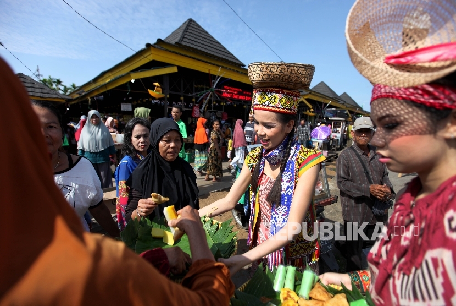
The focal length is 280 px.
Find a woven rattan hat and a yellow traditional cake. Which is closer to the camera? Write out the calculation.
Woven rattan hat: pixel (278, 85), depth ≈ 118.4 cm
Yellow traditional cake: pixel (171, 217), depth ≈ 95.0 cm
Comparison: 95.0 < 118.4
Closer to the camera: yellow traditional cake
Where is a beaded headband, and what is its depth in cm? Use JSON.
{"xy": [276, 100], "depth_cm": 118.0}
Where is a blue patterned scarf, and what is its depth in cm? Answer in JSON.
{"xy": [284, 196], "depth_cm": 121.5}
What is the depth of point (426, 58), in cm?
58.4
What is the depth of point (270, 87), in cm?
119.8
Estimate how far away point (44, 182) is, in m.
0.490
